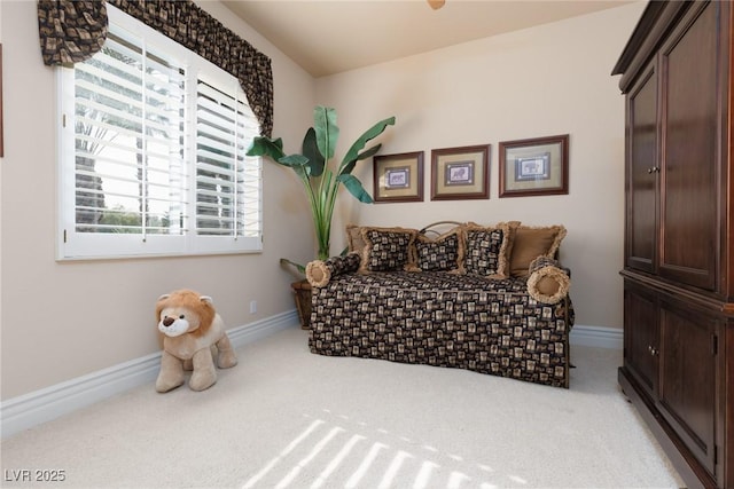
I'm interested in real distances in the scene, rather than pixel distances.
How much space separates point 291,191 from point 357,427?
247 centimetres

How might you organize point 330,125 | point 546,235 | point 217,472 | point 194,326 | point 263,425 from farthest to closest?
point 330,125
point 546,235
point 194,326
point 263,425
point 217,472

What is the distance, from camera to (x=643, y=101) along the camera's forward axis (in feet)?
5.27

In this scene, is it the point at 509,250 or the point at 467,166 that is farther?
the point at 467,166

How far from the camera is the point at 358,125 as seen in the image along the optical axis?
3.72 meters

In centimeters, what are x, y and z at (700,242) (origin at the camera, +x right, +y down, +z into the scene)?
(112, -1, 111)

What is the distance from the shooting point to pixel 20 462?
1302 mm

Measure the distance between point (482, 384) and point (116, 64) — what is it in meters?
2.85

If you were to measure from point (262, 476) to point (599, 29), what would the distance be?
3.82 metres

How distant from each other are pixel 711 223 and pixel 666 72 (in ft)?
2.43

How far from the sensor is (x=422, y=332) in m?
2.29

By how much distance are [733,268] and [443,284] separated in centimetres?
151

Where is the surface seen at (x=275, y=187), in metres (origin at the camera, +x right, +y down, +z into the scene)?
(-0.88, -0.55, 3.19)

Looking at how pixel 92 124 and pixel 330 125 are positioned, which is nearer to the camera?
pixel 92 124

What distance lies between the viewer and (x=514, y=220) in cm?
305

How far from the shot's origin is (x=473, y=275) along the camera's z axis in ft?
8.68

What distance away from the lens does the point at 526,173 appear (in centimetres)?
298

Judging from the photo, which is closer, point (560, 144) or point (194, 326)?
point (194, 326)

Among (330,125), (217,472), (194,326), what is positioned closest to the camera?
(217,472)

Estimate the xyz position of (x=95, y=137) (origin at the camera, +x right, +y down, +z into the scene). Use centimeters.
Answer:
(-150, -59, 182)

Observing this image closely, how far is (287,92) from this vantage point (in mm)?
3402

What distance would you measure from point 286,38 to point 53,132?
2.13m

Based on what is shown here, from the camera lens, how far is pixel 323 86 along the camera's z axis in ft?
12.7
